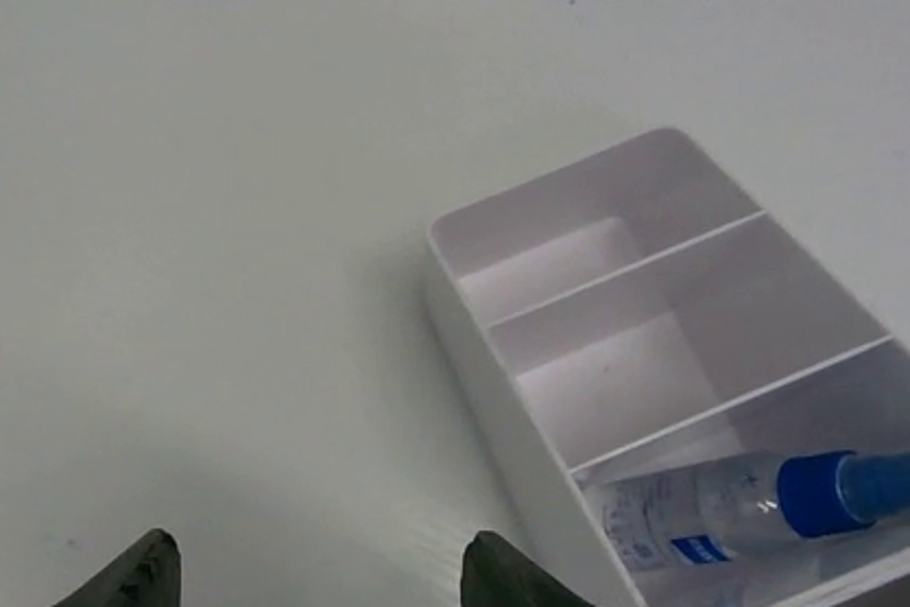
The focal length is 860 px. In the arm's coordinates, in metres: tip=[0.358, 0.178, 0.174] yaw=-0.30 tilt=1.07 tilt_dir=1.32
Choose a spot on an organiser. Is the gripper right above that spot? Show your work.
Organiser: pixel (649, 359)
Going straight down, the gripper lands at: (367, 590)
Offset right in the image ≈ 0.112 m
Offset up in the image ≈ 0.087 m
Image right, in the arm's axes = (cos(yaw), sin(yaw)) = (cos(-0.30), sin(-0.30)) = (0.955, -0.296)
Image up, in the arm's axes = (-sin(yaw), cos(yaw)) = (0.296, 0.955)
Move = offset right × image right + offset up × image up = 0.112 × (0.955, -0.296) + 0.087 × (0.296, 0.955) = (0.133, 0.050) m
Goal = tip + move = (0.358, 0.178) + (0.133, 0.050) = (0.491, 0.228) m
Length of the move = √(0.133² + 0.050²) = 0.142 m
Lined up (within 0.02 m)? 0.142 ≥ 0.02, so no
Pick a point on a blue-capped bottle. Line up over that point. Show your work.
Blue-capped bottle: pixel (769, 501)
Going straight down, the gripper lands at: (367, 590)
Offset right in the image ≈ 0.117 m
Offset up in the image ≈ 0.019 m
Image right, in the arm's axes = (cos(yaw), sin(yaw)) = (cos(-0.30), sin(-0.30)) = (0.955, -0.296)
Image up, in the arm's axes = (-sin(yaw), cos(yaw)) = (0.296, 0.955)
Move = offset right × image right + offset up × image up = 0.117 × (0.955, -0.296) + 0.019 × (0.296, 0.955) = (0.117, -0.016) m
Goal = tip + move = (0.358, 0.178) + (0.117, -0.016) = (0.475, 0.162) m
Length of the move = √(0.117² + (-0.016)²) = 0.118 m
Lined up before moving (within 0.02 m)? 0.118 ≥ 0.02, so no
